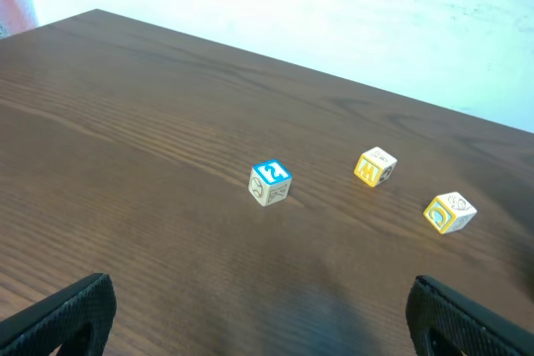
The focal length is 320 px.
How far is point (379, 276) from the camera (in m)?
0.279
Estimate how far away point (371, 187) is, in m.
0.366
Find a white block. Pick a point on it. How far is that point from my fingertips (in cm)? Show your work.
Where the fingertips would meet: pixel (256, 292), depth ~ 9.5 cm
White block: pixel (376, 163), depth ~ 35.2 cm
Forward = object depth - fingertip depth = 35.2 - 9.5 = 25.7 cm
Right of the fingertips ~ 12.9 cm
Down from the fingertips ~ -5.0 cm
Distance = sqrt(forward**2 + right**2 + down**2) = sqrt(25.7**2 + 12.9**2 + (-5.0)**2) = 29.2 cm
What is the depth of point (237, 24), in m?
0.607
